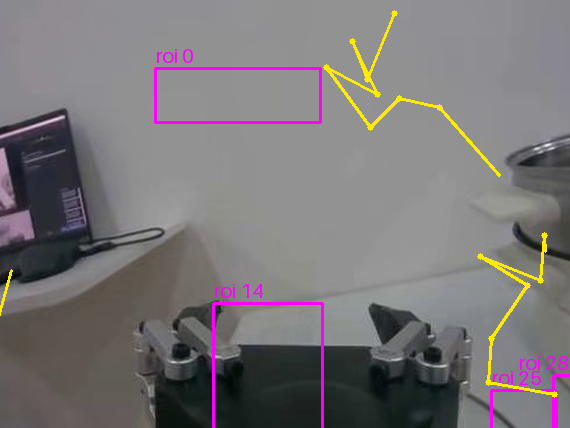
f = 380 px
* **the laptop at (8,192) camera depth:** 0.740 m.
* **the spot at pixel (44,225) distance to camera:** 0.731 m.
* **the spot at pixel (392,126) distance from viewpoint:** 0.646 m.
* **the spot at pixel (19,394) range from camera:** 0.856 m.
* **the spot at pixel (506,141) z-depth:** 0.625 m.
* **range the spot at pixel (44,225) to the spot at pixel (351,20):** 0.675 m.
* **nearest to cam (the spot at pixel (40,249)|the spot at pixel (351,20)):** The spot at pixel (40,249).
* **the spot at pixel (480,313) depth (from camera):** 0.524 m.
